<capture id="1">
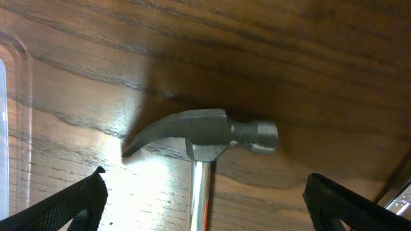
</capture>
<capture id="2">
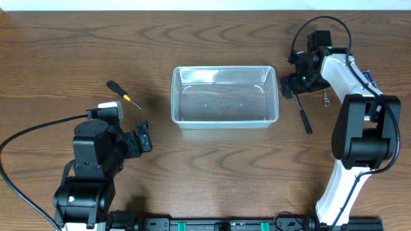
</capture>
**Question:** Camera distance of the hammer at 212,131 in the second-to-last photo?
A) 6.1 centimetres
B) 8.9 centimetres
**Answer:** B

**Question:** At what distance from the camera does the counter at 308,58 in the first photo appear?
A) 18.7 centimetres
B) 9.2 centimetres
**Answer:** B

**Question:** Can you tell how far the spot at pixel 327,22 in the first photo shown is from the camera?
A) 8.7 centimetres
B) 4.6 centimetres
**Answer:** A

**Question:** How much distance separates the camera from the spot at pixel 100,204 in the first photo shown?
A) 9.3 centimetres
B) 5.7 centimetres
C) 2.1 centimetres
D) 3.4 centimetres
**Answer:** A

